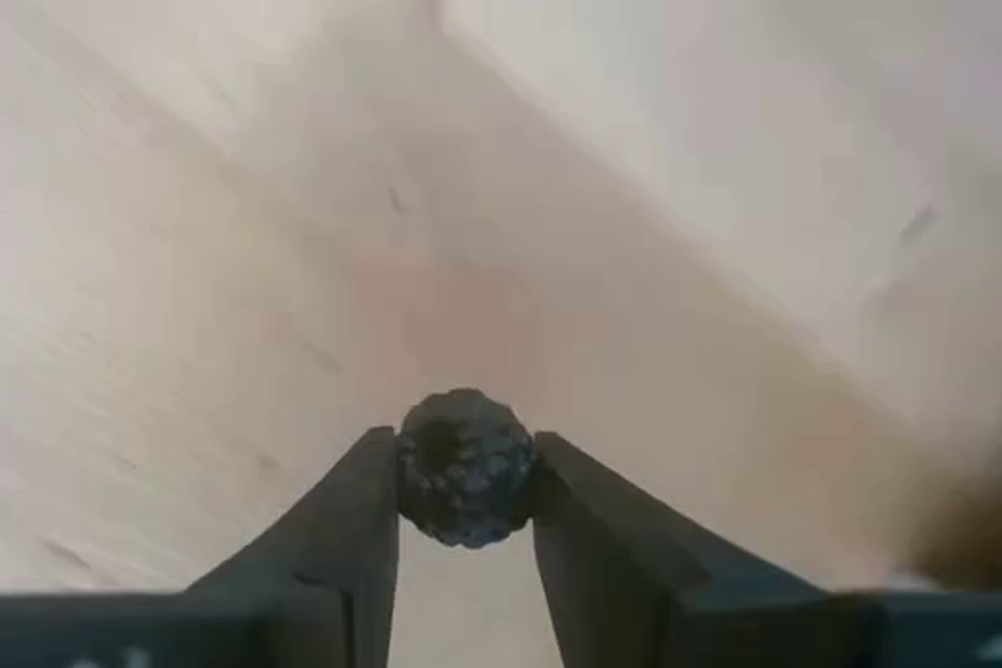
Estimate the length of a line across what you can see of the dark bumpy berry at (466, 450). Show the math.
Actual size ≈ 2.5 cm
Edge pixels: (466, 388), (466, 548)
Size in the image = 548 - 388 = 160 px
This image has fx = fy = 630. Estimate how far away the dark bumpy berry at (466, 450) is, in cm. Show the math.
Depth = focal length · actual size / size in the image = 630 · 2.5 / 160 = 9.8 cm
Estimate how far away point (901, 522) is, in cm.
14.1
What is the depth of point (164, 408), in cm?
13.1
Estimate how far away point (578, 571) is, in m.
0.080
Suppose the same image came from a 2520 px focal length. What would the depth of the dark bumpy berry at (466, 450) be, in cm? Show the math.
Depth = focal length · actual size / size in the image = 2520 · 2.5 / 160 = 39.4 cm
